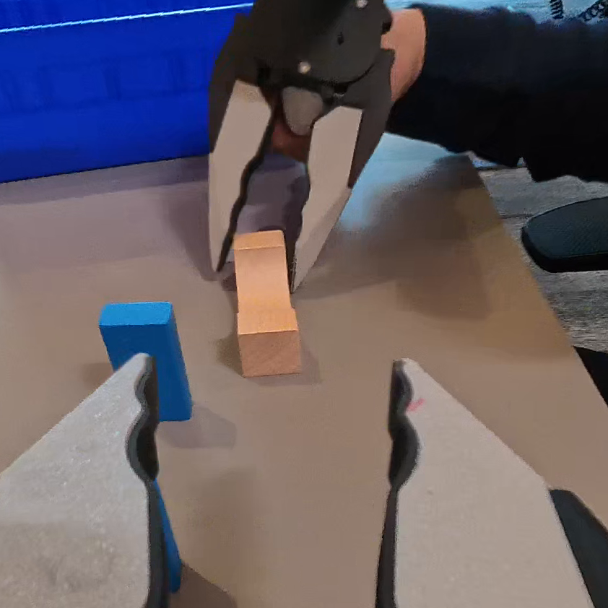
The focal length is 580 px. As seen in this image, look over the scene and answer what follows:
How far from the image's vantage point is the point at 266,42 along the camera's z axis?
34.2cm

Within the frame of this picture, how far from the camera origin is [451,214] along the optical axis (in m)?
0.423

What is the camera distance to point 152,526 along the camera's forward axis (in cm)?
7.9

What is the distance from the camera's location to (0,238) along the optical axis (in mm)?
406

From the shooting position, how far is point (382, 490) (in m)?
0.241

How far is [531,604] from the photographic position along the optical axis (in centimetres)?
6.9

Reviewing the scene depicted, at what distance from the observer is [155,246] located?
1.299 ft
